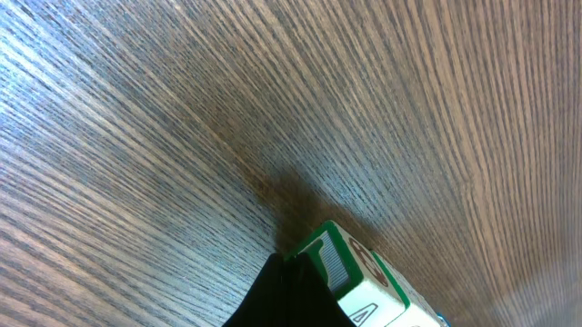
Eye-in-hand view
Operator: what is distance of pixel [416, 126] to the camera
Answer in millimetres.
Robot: Pixel [416, 126] sits about 105 millimetres away.
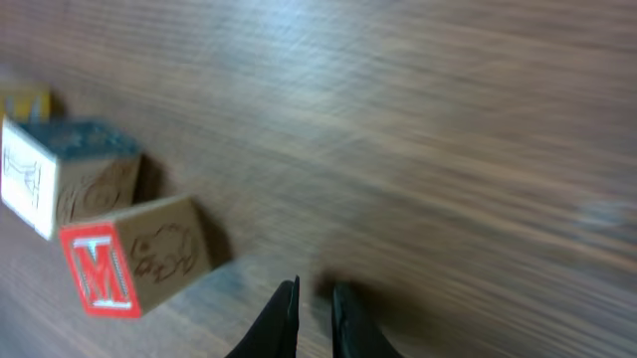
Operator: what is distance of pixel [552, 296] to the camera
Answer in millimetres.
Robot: Pixel [552, 296] sits about 75 millimetres away.
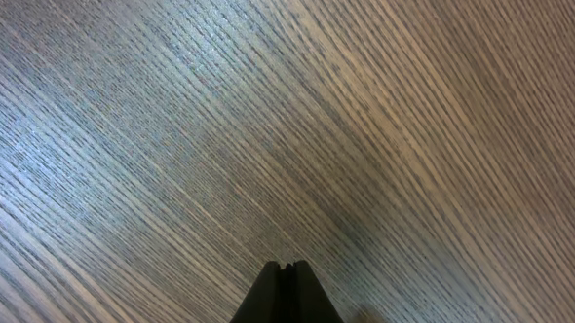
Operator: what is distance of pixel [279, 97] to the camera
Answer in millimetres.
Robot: Pixel [279, 97] sits about 121 millimetres away.
